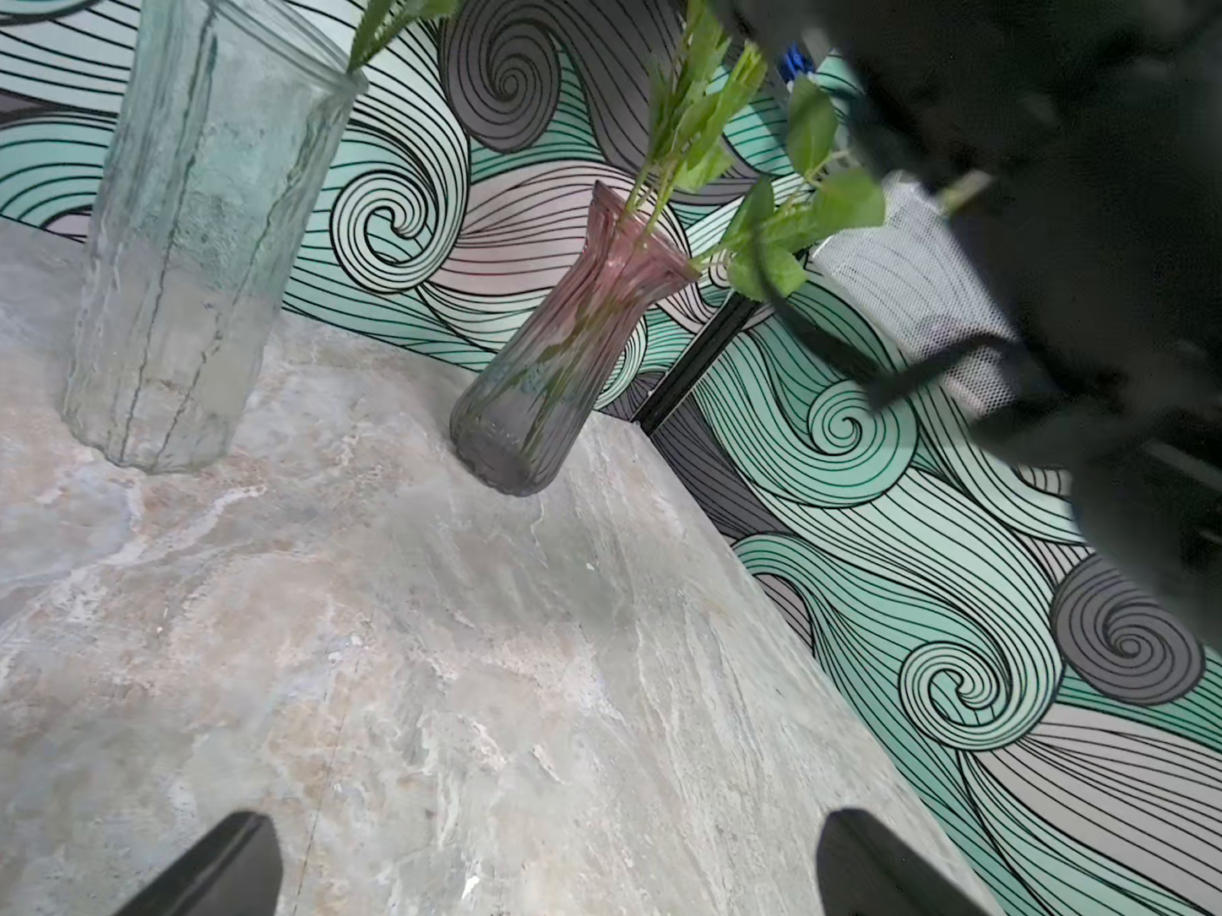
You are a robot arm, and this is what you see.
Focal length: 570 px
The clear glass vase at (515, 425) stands 21.3 cm high.
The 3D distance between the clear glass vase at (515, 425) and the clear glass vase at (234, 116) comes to 28.5 cm.
